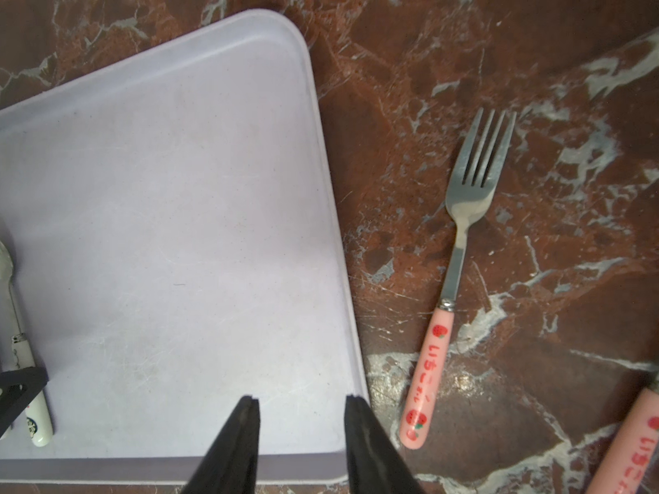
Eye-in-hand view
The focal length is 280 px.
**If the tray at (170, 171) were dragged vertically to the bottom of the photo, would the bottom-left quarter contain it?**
yes

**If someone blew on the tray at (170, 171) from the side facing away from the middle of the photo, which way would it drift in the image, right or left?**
right

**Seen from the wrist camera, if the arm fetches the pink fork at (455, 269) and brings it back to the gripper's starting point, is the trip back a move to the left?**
yes

